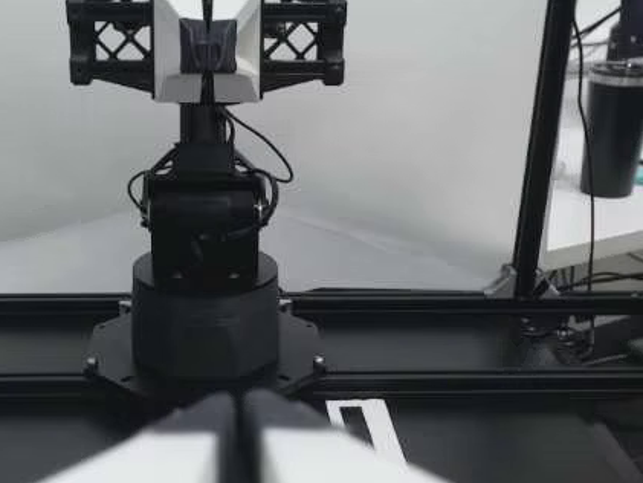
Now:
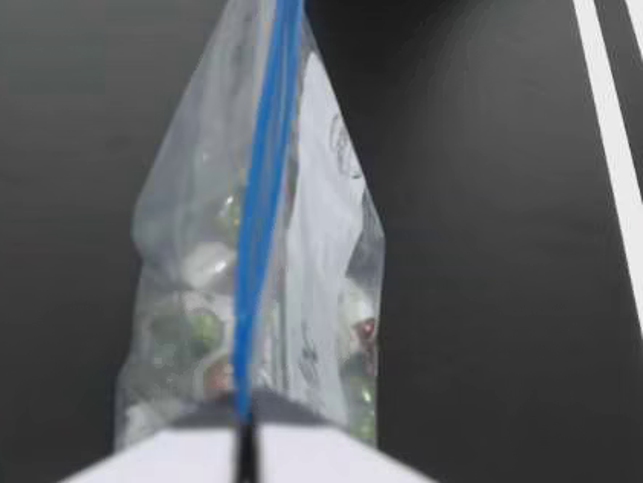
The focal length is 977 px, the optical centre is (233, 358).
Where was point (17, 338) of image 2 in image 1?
out of view
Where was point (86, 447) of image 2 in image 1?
out of view
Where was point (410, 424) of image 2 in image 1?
out of view
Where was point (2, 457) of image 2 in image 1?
out of view
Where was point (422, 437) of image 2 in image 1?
out of view
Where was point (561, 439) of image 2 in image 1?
out of view
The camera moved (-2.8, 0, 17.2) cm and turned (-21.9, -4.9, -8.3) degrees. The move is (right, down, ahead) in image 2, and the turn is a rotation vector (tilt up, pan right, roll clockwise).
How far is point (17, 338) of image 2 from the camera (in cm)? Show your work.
In image 1: out of view, so can't triangulate
Depth by eye ≈ 33.9 cm
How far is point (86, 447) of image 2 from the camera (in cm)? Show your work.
In image 1: out of view, so can't triangulate
Depth by eye ≈ 31.2 cm
